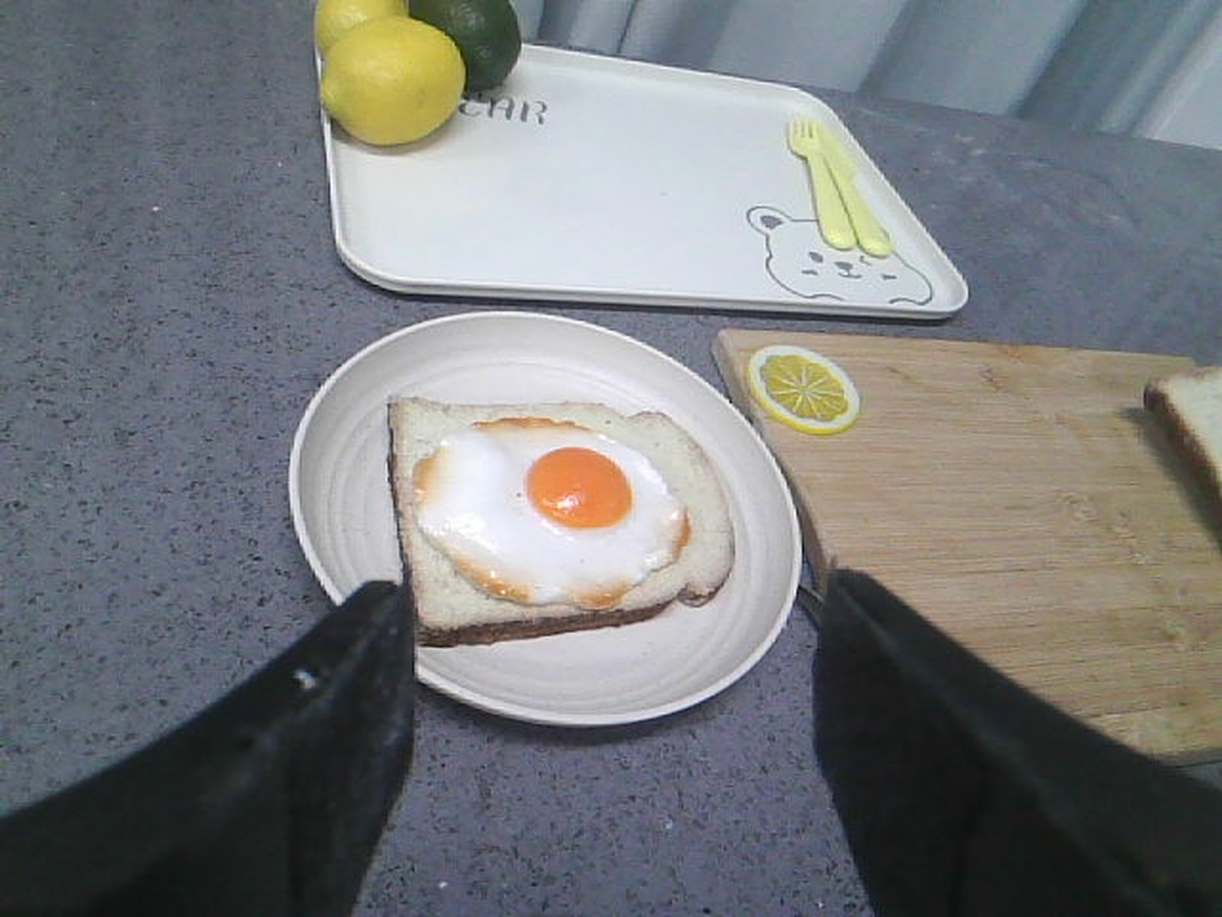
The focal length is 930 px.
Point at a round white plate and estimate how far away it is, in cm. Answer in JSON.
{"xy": [646, 669], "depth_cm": 33.3}
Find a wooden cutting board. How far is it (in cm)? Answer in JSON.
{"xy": [1003, 482], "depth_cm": 44.8}
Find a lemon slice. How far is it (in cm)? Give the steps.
Position in the image: (795, 383)
Edges: (748, 362), (856, 415)
Apparent size = sqrt((856 - 748)^2 + (415 - 362)^2) = 120 px
Real size ≈ 5.7 cm
Depth = focal length * real size / apparent size = 930 * 5.7 / 120 = 44.2 cm
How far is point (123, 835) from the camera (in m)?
0.064
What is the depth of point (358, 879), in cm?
9.4
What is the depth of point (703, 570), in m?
0.355
